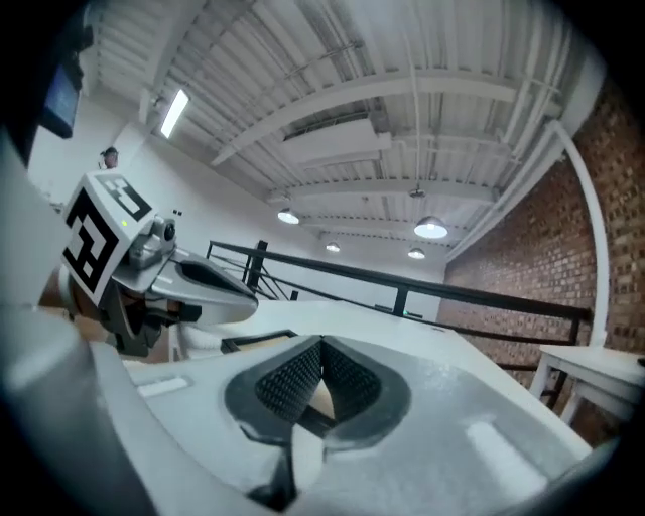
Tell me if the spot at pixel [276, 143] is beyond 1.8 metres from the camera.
Yes
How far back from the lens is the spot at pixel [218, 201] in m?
Roughly 3.13 metres from the viewpoint.
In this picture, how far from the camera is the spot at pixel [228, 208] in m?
Approximately 3.36 metres.
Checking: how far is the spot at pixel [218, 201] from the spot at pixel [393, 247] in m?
Estimated: 5.71 metres.
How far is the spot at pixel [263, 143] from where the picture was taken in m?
The depth is 2.41 metres.
